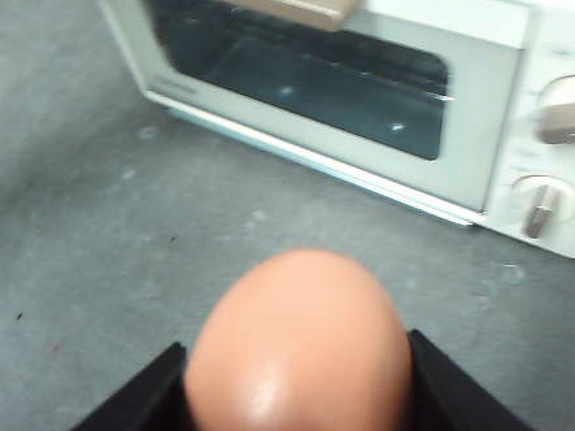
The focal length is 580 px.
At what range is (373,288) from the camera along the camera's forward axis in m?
0.107

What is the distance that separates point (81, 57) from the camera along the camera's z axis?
57.2 centimetres

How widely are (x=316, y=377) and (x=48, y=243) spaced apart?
411mm

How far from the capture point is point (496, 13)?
258mm

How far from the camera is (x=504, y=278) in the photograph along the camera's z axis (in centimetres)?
39.0

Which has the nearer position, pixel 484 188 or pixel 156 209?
pixel 484 188

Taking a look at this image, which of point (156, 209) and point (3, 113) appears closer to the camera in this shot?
point (156, 209)

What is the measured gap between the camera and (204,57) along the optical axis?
0.494 m

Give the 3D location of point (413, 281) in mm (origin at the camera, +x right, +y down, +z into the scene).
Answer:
(86, 45, 397)

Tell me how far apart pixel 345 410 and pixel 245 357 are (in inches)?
0.69

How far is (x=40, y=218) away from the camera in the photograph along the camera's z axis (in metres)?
0.469

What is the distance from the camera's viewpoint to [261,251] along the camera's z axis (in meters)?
0.426

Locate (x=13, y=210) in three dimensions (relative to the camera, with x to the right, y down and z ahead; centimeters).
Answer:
(-22.1, -0.4, 47.7)

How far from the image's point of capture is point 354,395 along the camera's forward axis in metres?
0.090

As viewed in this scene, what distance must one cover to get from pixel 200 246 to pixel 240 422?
13.85 inches

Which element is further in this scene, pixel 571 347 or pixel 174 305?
pixel 174 305

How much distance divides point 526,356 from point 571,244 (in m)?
0.073

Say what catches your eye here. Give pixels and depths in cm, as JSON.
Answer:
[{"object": "reddish-brown egg", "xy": [295, 379], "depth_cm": 8.9}]
